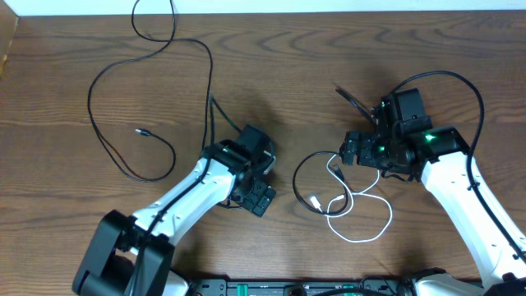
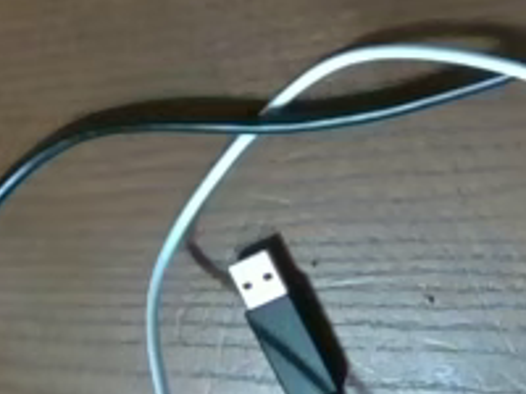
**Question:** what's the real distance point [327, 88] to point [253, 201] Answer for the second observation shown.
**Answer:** 33 mm

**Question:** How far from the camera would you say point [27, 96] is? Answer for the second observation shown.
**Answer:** 226 mm

